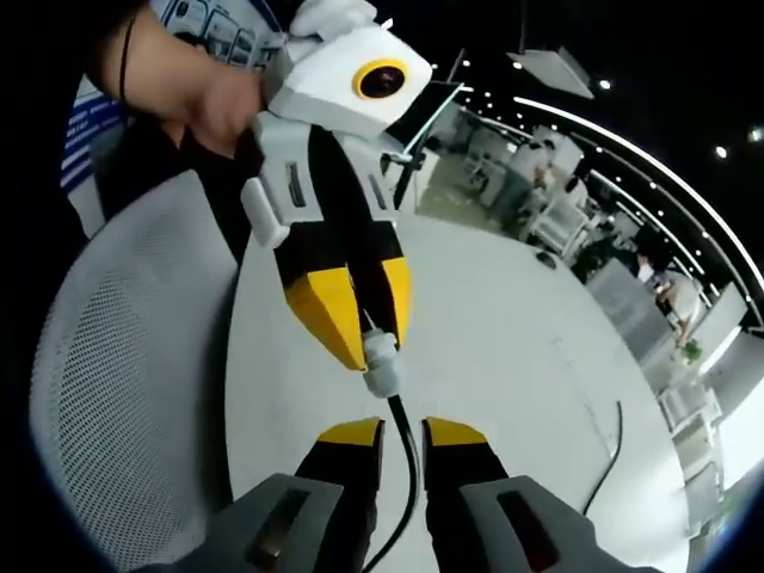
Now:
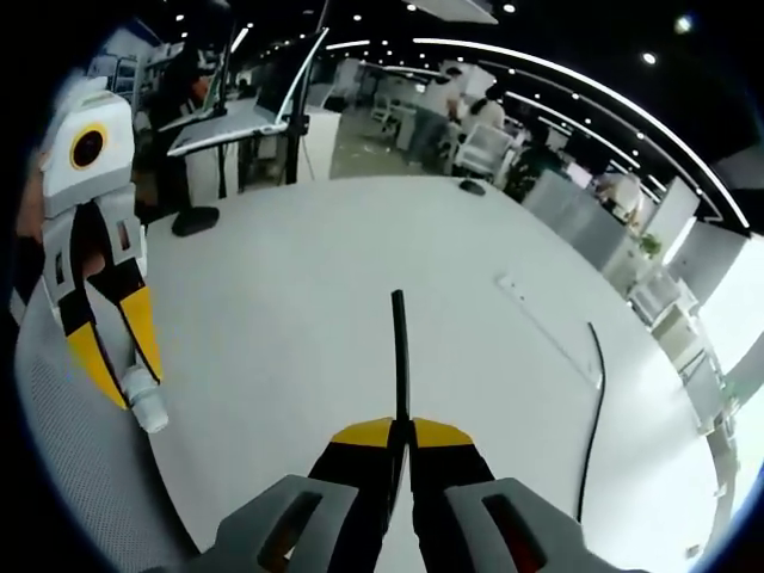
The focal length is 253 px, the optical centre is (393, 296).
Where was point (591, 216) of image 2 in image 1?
[645, 313]
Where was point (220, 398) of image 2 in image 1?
[317, 360]
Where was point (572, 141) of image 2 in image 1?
[642, 231]
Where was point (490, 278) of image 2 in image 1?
[547, 340]
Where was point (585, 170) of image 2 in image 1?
[649, 264]
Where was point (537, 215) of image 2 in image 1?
[597, 300]
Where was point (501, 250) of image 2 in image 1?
[561, 320]
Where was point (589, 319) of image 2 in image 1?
[619, 398]
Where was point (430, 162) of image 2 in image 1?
[507, 225]
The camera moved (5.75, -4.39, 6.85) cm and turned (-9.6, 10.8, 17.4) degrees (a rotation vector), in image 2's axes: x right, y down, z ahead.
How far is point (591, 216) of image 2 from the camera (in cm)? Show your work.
Match in image 1: (645, 313)
Lens distortion: too large to triangulate
Depth ≈ 73.3 cm
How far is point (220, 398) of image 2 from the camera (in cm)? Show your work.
Match in image 1: (317, 360)
Lens distortion: too large to triangulate
Depth ≈ 19.7 cm
